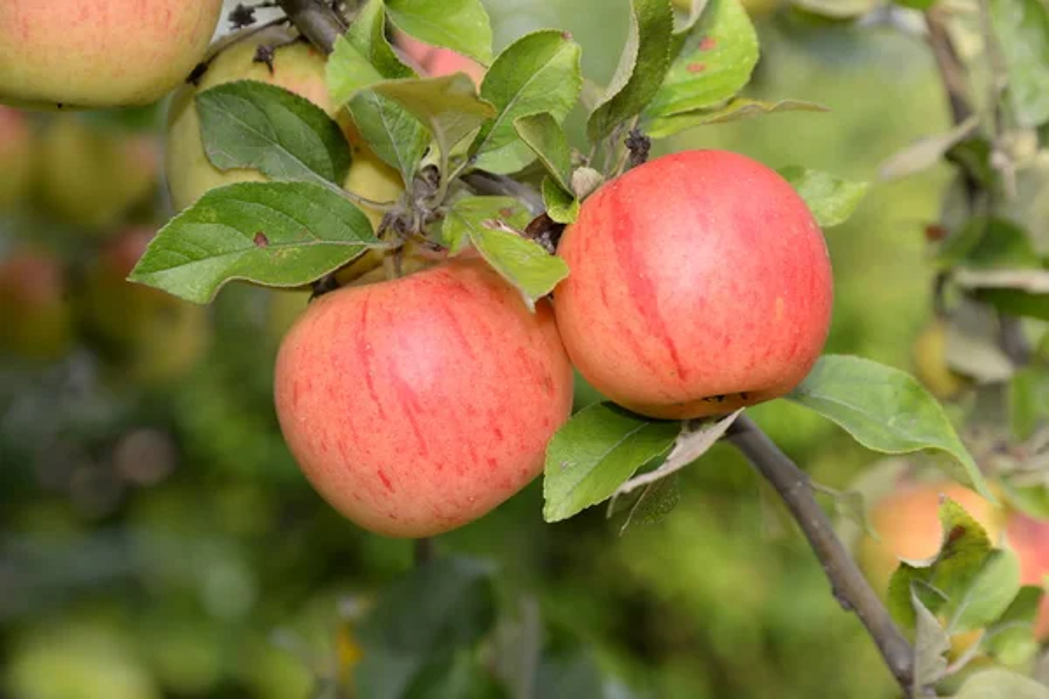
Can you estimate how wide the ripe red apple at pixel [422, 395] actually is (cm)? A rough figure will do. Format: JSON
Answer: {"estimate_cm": 8}
